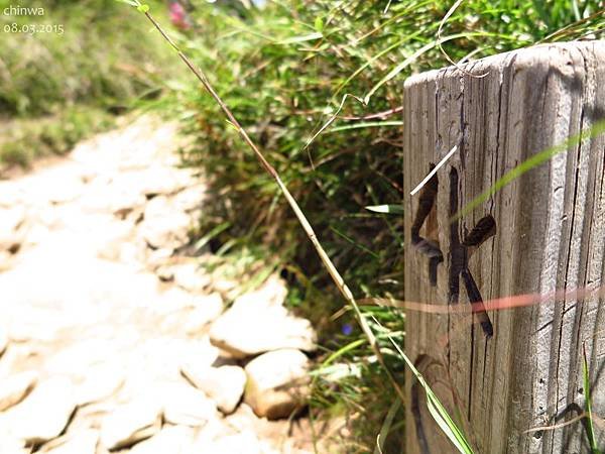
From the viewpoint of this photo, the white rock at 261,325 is 125.5 cm away.
